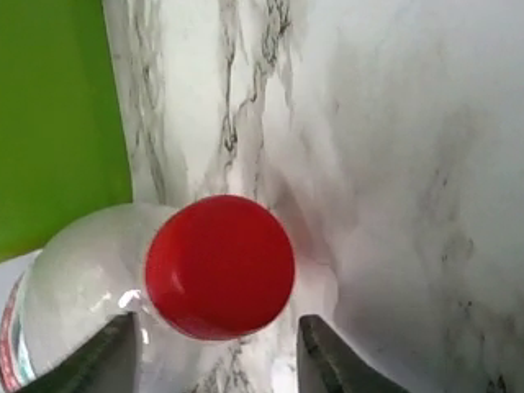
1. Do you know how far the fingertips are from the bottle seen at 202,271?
2.1 cm
